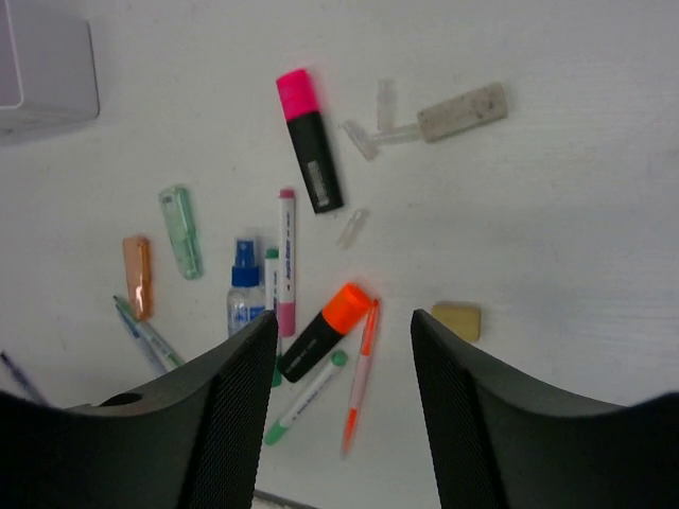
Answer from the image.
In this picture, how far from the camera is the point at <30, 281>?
51.0 cm
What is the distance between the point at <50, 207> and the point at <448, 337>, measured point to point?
51.7 cm
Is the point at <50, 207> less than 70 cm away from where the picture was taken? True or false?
true
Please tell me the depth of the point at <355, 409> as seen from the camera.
33.5 cm
